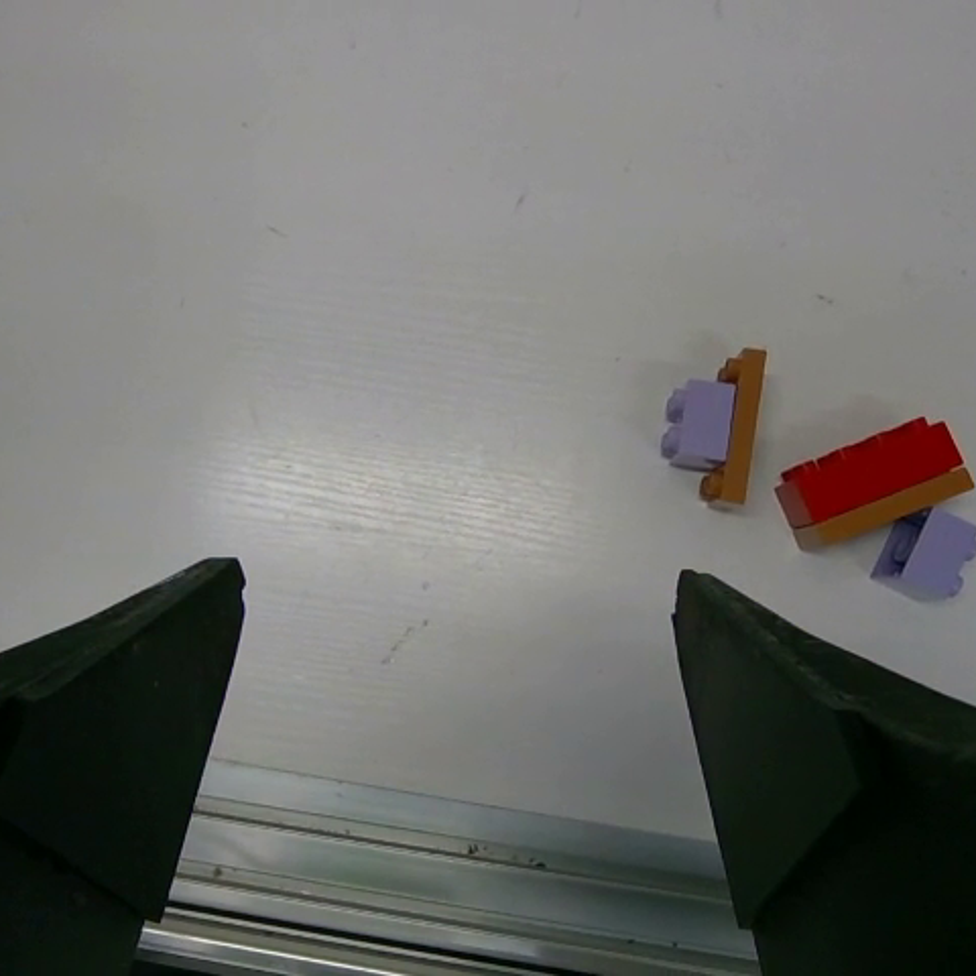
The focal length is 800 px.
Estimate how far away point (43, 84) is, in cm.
39.5
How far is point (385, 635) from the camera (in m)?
0.353
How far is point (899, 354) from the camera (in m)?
0.346
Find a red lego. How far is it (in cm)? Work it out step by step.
Position in the image: (881, 466)
Endpoints: (856, 444), (878, 499)
Size in pixels = √((878 - 856)² + (499 - 444)²) = 59 px
Actual size ≈ 2.3 cm
Depth = focal length × actual size / size in pixels = 800 × 2.3 / 59 = 31.2 cm
